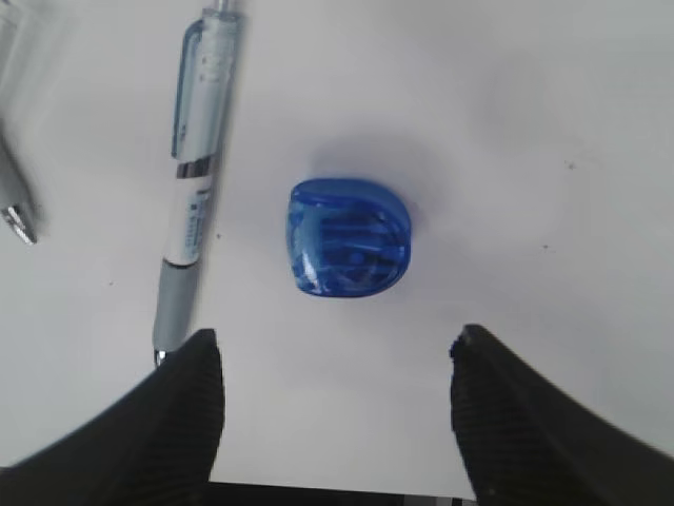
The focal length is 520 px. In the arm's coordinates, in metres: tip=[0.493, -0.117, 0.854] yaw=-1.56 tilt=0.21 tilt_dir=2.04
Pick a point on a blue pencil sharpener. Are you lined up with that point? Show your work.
Blue pencil sharpener: pixel (350, 227)
Going straight down, the gripper lands at: (359, 244)
Offset right in the picture ≈ -0.003 m
Offset up in the picture ≈ 0.005 m
Picture right, in the arm's axes = (cos(yaw), sin(yaw)) = (cos(-1.56), sin(-1.56)) = (0.011, -1.000)
Picture up, in the arm's axes = (-sin(yaw), cos(yaw)) = (1.000, 0.011)
Move = offset right × picture right + offset up × picture up = -0.003 × (0.011, -1.000) + 0.005 × (1.000, 0.011) = (0.005, 0.003) m
Target = tip + move = (0.493, -0.117) + (0.005, 0.003) = (0.498, -0.114) m
Distance to move = √(0.005² + 0.003²) = 0.006 m
Lined up (within 0.02 m)? 0.006 < 0.02, so yes
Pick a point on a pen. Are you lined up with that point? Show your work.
Pen: pixel (209, 44)
Going straight down, the gripper lands at: (359, 244)
Offset right in the picture ≈ -0.046 m
Offset up in the picture ≈ 0.055 m
Picture right, in the arm's axes = (cos(yaw), sin(yaw)) = (cos(-1.56), sin(-1.56)) = (0.011, -1.000)
Picture up, in the arm's axes = (-sin(yaw), cos(yaw)) = (1.000, 0.011)
Move = offset right × picture right + offset up × picture up = -0.046 × (0.011, -1.000) + 0.055 × (1.000, 0.011) = (0.054, 0.047) m
Target = tip + move = (0.493, -0.117) + (0.054, 0.047) = (0.547, -0.070) m
Distance to move = √(0.054² + 0.047²) = 0.072 m
Lined up (within 0.02 m)? 0.072 ≥ 0.02, so no
